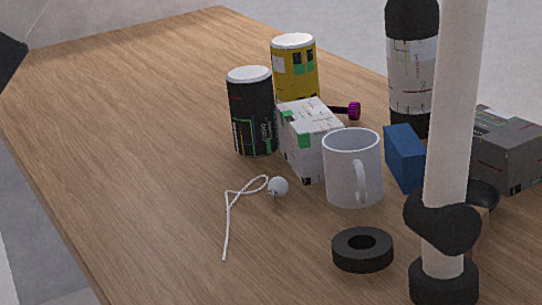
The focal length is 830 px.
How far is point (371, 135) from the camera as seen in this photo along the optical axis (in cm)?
105.6

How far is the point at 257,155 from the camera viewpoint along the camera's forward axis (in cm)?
119.5

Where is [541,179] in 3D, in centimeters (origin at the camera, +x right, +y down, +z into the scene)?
(33.8, 3.3, 104.7)

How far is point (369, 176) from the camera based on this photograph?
1.025 meters

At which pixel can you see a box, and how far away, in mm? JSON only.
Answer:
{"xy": [510, 151], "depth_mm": 999}

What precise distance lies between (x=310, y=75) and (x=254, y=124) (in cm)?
19.7

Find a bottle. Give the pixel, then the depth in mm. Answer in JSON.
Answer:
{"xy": [410, 37], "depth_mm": 1135}

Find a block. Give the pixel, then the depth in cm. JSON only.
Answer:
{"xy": [405, 156], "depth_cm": 103.7}

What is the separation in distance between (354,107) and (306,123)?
18.4 cm

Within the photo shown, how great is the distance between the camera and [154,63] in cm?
165.1

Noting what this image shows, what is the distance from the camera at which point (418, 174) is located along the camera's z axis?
3.435ft

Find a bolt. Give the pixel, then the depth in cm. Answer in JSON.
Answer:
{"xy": [350, 112], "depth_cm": 127.1}

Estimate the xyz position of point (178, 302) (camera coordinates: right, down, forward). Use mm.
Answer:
(-99, 160, 896)

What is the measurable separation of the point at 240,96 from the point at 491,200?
371 millimetres

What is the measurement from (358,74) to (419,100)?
30.7cm

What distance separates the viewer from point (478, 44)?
73.8 cm

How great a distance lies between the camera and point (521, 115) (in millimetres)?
2774

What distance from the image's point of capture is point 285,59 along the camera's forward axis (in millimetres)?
1313
